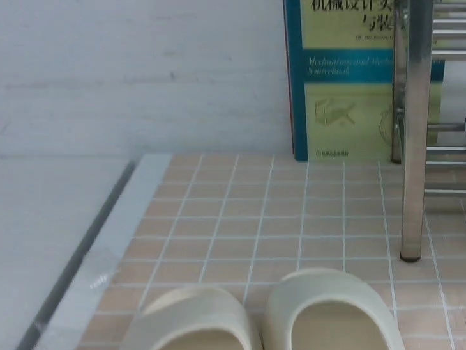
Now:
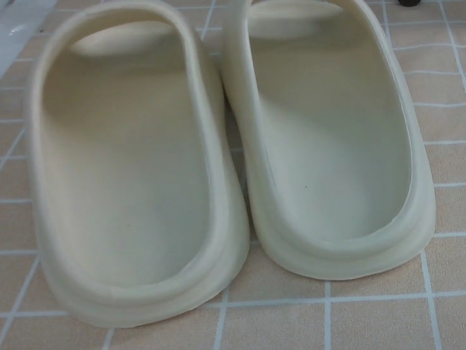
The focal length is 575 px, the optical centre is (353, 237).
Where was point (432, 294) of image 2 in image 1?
out of view
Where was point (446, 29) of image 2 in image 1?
[439, 290]
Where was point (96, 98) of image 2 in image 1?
out of view
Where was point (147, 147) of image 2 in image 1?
out of view
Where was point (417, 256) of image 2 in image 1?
out of view
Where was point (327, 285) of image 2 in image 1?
out of view
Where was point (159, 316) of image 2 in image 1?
out of view
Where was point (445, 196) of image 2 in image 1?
out of view
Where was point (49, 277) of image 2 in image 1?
out of view
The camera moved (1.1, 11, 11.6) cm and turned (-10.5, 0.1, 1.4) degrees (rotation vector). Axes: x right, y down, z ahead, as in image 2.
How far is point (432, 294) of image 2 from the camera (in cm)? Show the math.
Same point in image 1: out of view, so can't triangulate
Depth by eye ~ 27.3 cm
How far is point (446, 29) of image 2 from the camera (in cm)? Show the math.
Same point in image 1: (439, 290)
Lens distortion: small
Corrected for the turn = (439, 290) rotated by (10.5, -0.1, -1.4) degrees = (438, 182)
Shift in y = 182 - 29 = 153 px
Pixels from centre = 182 - 237 = -55 px
Depth = (focal length * move down - pixels from centre * move ahead) / shift = (575 * 11 - (-55) * 11.6) / 153 = (6325 - (-638)) / 153 = 6963 / 153 = 45.5 cm
